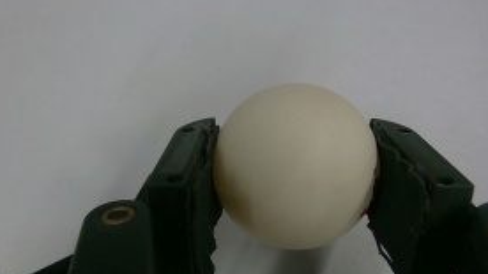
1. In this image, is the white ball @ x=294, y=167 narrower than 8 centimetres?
yes
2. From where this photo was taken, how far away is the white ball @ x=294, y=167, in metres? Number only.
0.080
